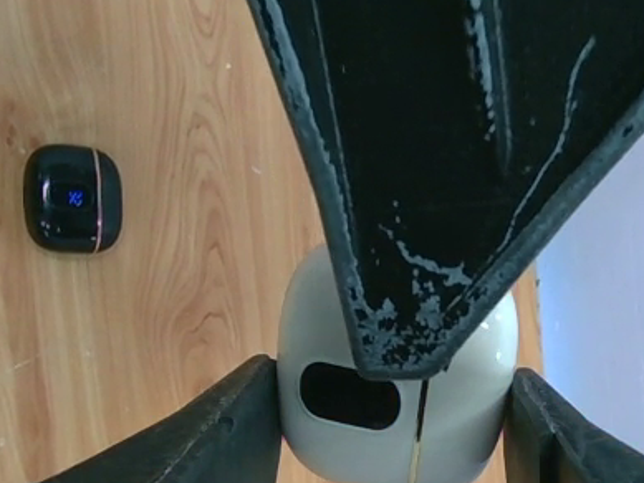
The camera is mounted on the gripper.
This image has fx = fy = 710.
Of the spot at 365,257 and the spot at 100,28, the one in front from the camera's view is the spot at 365,257.
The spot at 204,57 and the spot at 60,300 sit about 16.6 centimetres from each other.
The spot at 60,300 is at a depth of 37.6 centimetres.
